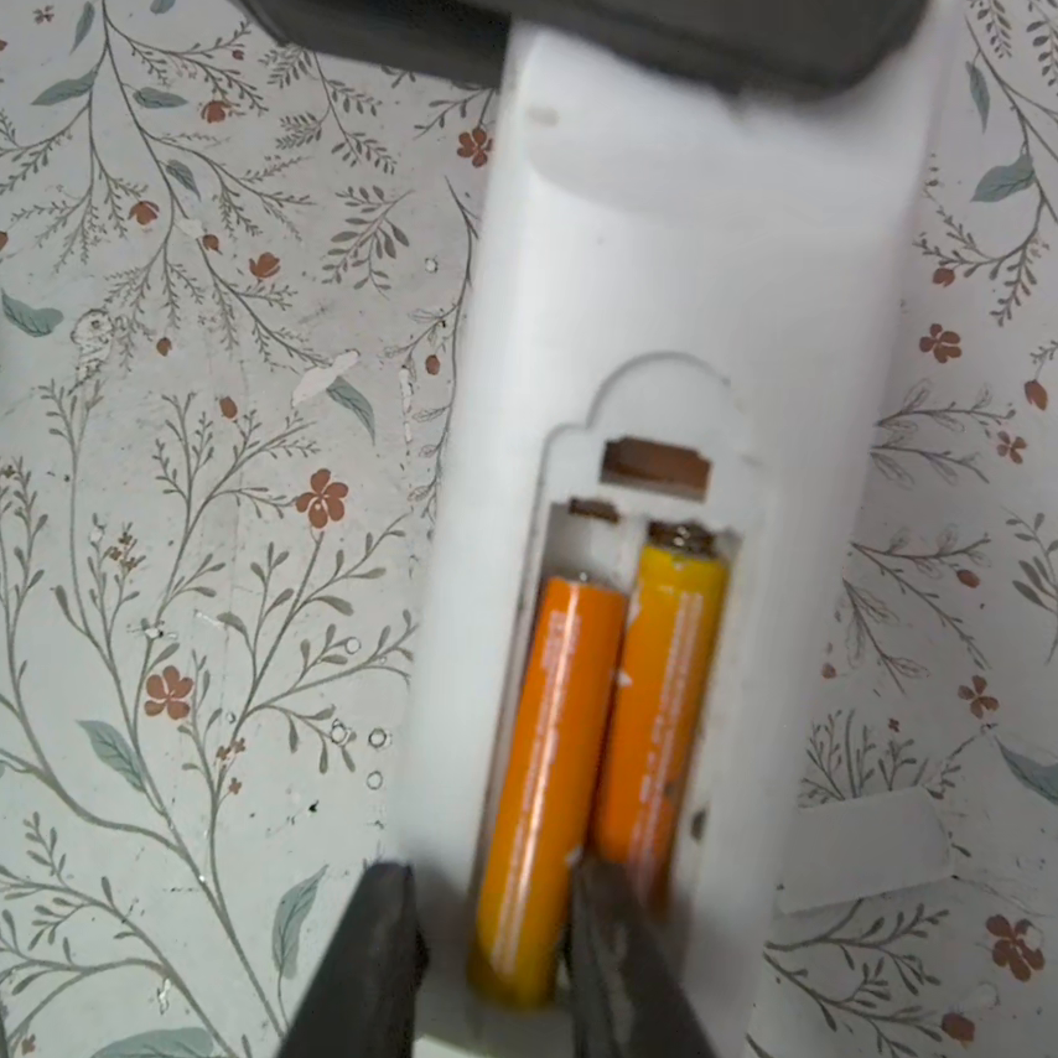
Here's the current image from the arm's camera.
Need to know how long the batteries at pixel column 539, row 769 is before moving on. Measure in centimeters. 4.5 cm
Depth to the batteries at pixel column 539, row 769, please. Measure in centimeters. 9.2 cm
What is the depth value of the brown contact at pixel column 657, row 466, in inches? 3.7 in
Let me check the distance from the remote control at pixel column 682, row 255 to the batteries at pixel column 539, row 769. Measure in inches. 2.2 in
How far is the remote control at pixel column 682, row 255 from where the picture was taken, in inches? 3.5 in
